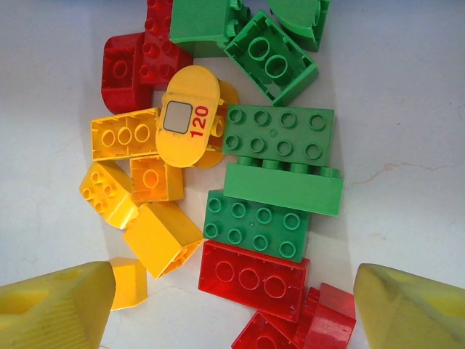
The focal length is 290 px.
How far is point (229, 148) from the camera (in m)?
0.172
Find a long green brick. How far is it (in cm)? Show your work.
Location: (278, 134)
Edge pixels: (226, 127), (331, 138)
Size in the image = sqrt((331 - 226)^2 + (138 - 127)^2) = 106 px
Real size: about 6.1 cm
Depth = focal length * real size / size in the image = 290 * 6.1 / 106 = 16.7 cm
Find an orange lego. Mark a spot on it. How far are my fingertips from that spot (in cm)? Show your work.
Where the fingertips would meet: pixel (235, 276), depth: about 9.4 cm
Orange lego: pixel (157, 181), depth: about 19.6 cm
Forward = object depth - fingertip depth = 19.6 - 9.4 = 10.2 cm
Right of the fingertips: about -5.2 cm
Down from the fingertips: about -2.9 cm
Distance = sqrt(forward^2 + right^2 + down^2) = sqrt(10.2^2 + (-5.2)^2 + (-2.9)^2) = 11.8 cm
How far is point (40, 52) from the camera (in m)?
0.278
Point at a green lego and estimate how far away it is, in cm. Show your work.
Location: (280, 68)
Edge pixels: (241, 30), (301, 91)
Size in the image = sqrt((301 - 241)^2 + (91 - 30)^2) = 86 px
Real size: about 5.1 cm
Depth = focal length * real size / size in the image = 290 * 5.1 / 86 = 17.2 cm
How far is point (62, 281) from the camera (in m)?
0.076
